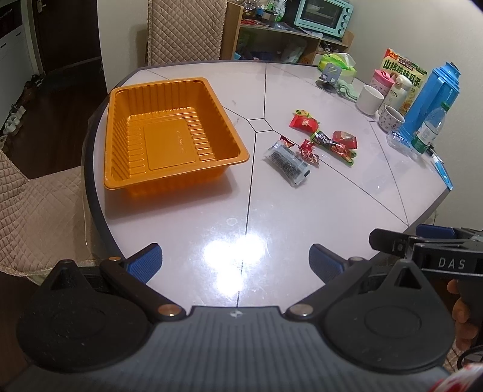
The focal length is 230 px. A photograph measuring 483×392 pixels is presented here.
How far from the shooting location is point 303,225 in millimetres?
365

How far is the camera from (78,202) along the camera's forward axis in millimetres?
646

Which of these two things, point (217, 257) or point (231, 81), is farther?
point (231, 81)

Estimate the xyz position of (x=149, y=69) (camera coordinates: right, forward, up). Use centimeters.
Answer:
(-27.3, 60.2, 38.4)

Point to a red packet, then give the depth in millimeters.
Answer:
(303,122), 503 millimeters

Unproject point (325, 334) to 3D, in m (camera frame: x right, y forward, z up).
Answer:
(0.024, 0.047, -0.038)

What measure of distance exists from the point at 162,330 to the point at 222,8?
139.7cm

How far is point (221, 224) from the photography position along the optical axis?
34.2 centimetres

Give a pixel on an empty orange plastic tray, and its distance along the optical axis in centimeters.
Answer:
[120, 169], 32.5 centimeters

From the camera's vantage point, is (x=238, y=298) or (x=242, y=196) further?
(x=242, y=196)

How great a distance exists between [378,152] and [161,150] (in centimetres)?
56.4

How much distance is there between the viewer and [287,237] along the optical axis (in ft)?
1.139

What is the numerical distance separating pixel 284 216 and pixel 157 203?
208 mm

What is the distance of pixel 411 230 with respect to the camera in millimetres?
399

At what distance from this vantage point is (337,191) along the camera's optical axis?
0.425 meters

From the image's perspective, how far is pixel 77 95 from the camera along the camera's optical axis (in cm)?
165.7

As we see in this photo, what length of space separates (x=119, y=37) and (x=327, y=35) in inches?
55.68

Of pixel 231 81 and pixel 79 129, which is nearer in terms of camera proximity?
pixel 231 81

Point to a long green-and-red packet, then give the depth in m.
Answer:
(332, 145), 0.475 m

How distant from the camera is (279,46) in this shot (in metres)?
1.471
